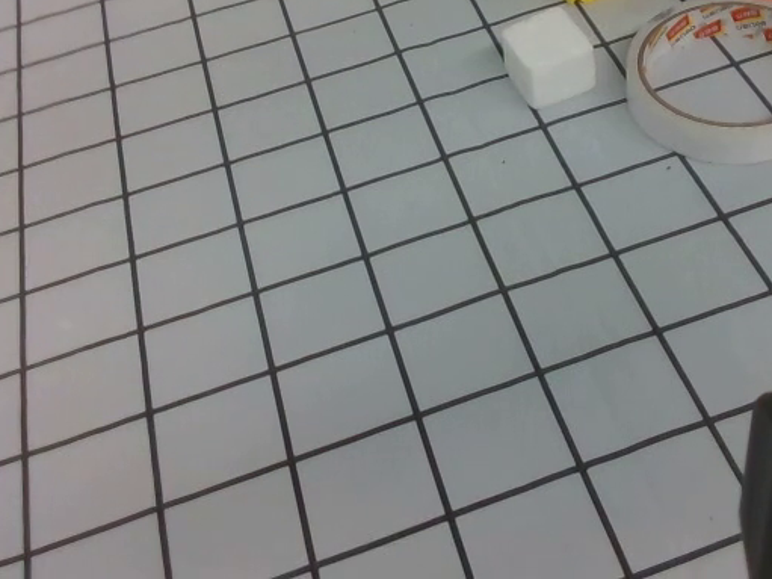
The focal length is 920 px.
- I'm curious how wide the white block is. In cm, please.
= 4.1
